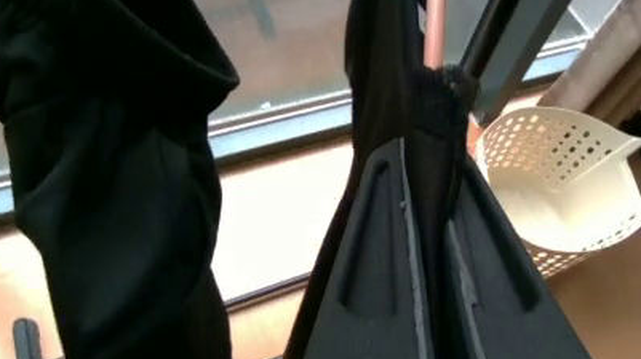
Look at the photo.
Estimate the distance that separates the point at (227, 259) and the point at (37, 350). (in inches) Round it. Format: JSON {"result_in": 17}
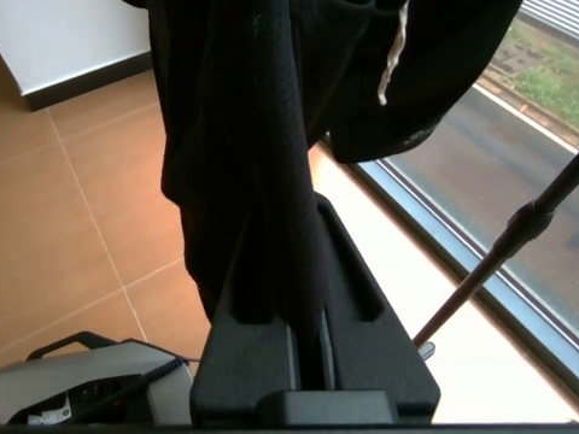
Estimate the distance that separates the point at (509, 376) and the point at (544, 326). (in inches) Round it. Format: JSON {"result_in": 7}
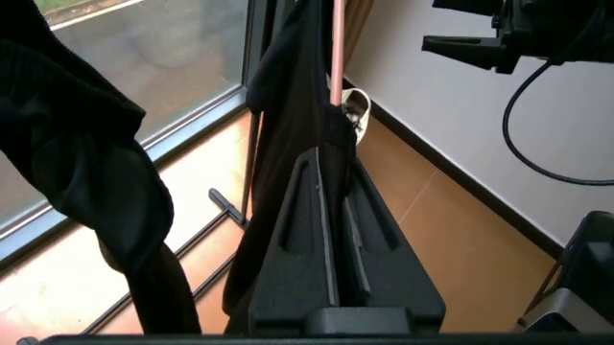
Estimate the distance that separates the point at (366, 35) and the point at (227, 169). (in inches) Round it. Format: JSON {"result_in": 34}
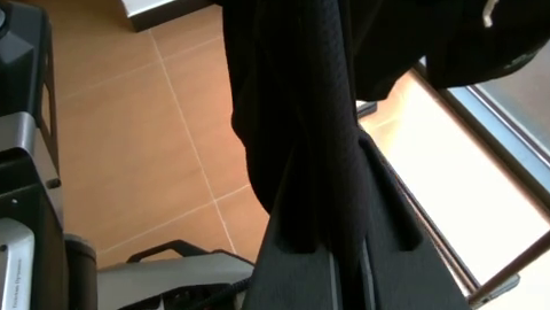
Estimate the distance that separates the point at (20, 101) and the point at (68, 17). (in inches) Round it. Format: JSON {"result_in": 73}
